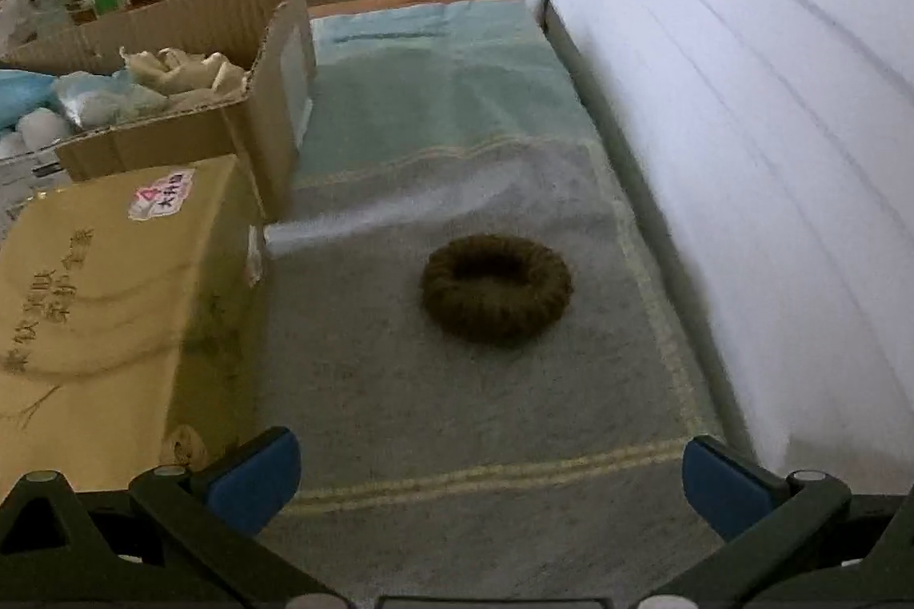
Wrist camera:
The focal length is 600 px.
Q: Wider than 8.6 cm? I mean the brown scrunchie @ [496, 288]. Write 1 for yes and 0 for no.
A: 0
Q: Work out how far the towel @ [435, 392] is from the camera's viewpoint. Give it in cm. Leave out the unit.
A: 18.6
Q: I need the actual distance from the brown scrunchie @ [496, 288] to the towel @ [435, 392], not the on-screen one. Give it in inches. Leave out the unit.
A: 1.6
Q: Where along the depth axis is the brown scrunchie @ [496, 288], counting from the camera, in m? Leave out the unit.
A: 0.197
